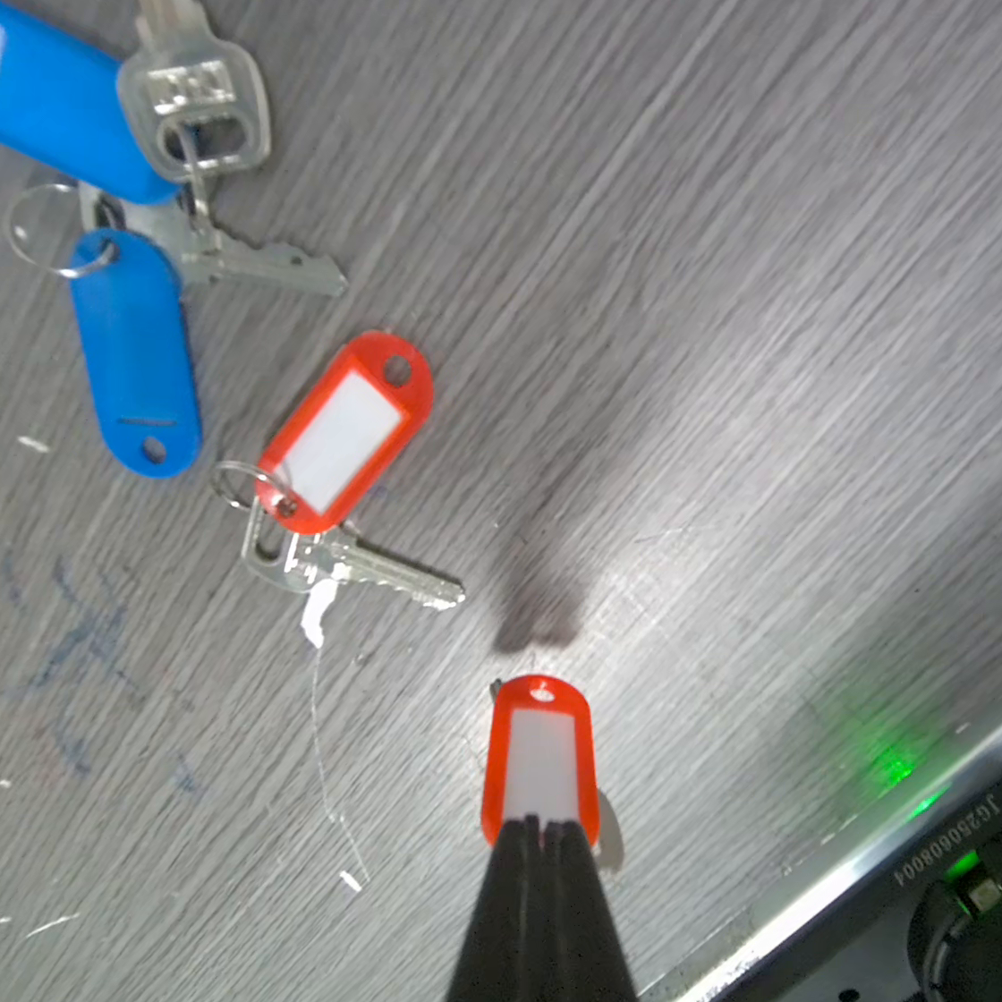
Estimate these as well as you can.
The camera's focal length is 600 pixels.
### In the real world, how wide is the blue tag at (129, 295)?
0.022 meters.

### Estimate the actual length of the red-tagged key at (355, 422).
0.049 meters.

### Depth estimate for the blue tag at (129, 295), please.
0.125 meters.

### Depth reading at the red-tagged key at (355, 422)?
0.132 meters.

